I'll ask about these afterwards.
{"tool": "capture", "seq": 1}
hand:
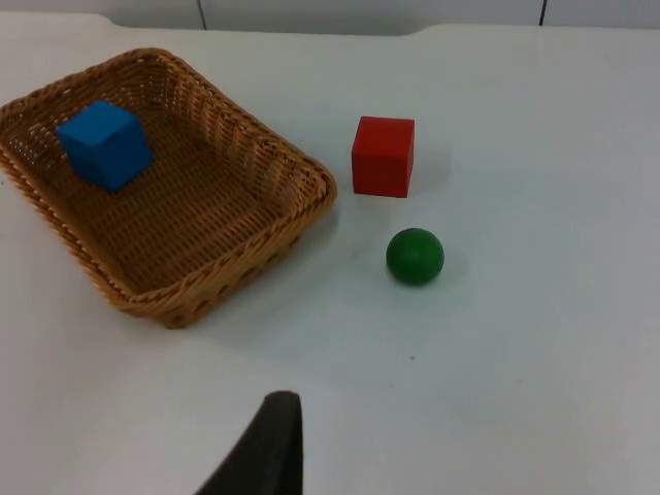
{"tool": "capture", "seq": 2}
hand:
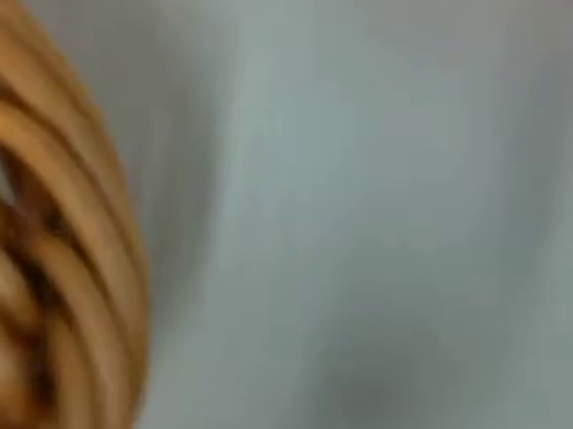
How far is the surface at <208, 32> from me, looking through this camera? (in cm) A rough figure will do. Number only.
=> 15
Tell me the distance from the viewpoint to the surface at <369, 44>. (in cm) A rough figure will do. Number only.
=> 15
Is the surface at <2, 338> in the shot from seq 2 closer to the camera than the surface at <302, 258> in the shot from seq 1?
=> yes
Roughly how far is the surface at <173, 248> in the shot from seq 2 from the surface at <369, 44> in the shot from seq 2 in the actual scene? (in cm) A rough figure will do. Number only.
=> 4
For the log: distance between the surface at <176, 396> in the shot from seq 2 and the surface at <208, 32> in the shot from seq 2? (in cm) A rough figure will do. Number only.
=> 5
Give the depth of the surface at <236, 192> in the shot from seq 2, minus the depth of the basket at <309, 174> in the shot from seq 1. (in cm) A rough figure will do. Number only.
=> -33
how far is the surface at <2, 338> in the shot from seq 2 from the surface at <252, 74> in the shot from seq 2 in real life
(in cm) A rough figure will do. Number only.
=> 7
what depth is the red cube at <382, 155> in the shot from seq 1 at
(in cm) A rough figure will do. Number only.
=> 51
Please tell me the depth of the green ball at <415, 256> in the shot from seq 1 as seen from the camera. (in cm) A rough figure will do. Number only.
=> 46
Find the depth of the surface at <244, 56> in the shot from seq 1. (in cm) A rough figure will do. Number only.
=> 71
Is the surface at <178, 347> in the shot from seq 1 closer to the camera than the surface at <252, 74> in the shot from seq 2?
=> no
